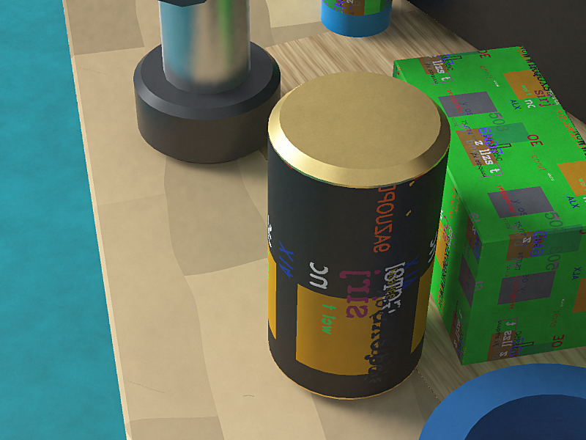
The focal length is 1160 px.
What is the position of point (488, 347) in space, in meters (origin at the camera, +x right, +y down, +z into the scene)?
(0.082, 0.053, 0.484)

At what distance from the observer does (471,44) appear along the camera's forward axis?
2.140ft

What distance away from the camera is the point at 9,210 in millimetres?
1658

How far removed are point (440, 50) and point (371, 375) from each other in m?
0.265

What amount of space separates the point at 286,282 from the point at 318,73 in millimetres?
231

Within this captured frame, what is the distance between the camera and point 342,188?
39.5cm

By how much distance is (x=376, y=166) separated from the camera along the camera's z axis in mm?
395

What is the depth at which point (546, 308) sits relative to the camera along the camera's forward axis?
0.475 meters

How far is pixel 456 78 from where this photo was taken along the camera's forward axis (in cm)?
52.0

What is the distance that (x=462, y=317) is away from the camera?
47.8 centimetres

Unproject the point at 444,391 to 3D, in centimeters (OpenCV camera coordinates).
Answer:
(6.3, 7.1, 47.9)

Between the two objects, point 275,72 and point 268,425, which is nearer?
point 268,425

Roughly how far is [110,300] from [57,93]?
1.406 meters

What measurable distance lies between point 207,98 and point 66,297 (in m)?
1.010

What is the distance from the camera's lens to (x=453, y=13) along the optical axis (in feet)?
2.148

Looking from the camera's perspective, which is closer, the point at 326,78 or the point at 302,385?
the point at 326,78

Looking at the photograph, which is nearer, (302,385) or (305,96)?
(305,96)

